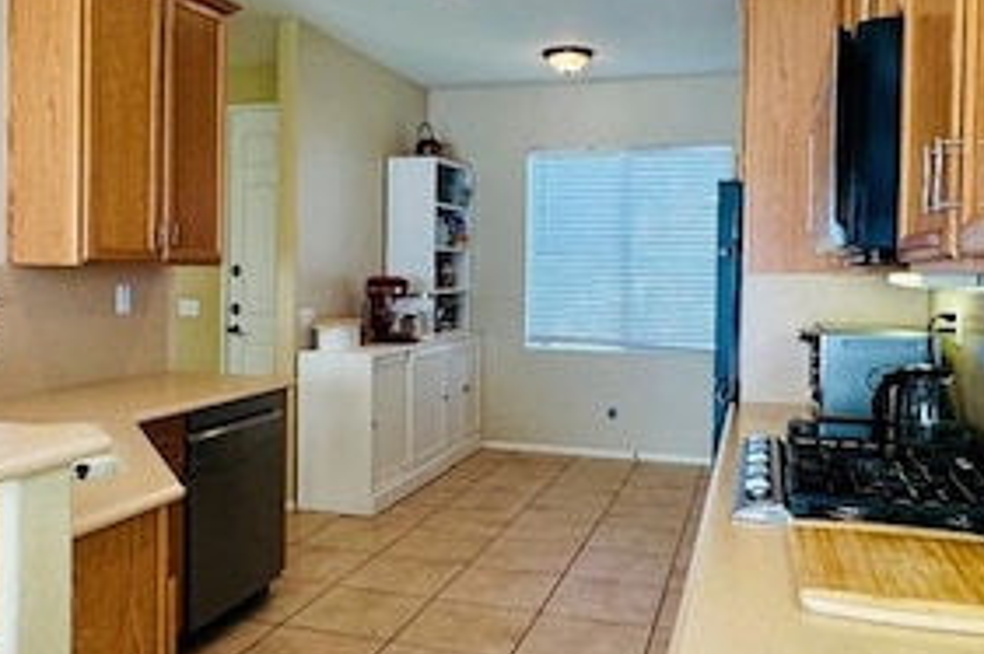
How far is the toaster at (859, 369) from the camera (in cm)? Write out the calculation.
Edges: (806, 359), (936, 359)
Actual size: about 38.0 cm
Size in the image = 936 - 806 = 130 px
Focal length: about 910 px
Depth = focal length * actual size / size in the image = 910 * 38.0 / 130 = 266.0 cm
